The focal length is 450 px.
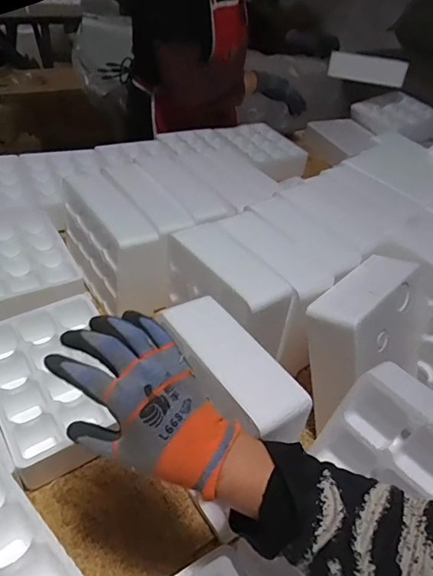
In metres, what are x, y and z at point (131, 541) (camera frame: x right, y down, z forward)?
(-0.104, 0.308, 0.542)

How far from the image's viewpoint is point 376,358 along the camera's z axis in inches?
23.06

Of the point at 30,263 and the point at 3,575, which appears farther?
the point at 30,263

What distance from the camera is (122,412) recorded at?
1.162ft

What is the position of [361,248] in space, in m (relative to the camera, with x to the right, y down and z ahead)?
(0.206, -0.056, 0.635)

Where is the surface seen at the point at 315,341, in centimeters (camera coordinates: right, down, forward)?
(12.8, 6.9, 57.6)

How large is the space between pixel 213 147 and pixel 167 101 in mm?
206

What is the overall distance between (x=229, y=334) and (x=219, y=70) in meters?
0.982

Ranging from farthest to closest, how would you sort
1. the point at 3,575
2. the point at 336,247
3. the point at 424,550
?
the point at 336,247 > the point at 3,575 > the point at 424,550

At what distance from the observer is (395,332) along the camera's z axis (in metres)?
0.610

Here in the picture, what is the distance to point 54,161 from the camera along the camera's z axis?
42.25 inches

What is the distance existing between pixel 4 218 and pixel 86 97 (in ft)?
4.575

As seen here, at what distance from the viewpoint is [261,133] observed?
130.2 centimetres

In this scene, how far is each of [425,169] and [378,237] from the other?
308 mm

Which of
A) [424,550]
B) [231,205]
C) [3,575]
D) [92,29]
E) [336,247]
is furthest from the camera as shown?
[92,29]

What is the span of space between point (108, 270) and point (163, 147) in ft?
1.837

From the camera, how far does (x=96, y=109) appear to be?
6.852 feet

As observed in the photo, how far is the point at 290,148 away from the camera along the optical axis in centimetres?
122.4

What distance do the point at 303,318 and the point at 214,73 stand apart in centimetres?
89.7

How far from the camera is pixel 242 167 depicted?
917 millimetres

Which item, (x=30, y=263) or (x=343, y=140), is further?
(x=343, y=140)

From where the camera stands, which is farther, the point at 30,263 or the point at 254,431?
the point at 30,263

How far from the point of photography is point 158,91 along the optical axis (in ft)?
4.182
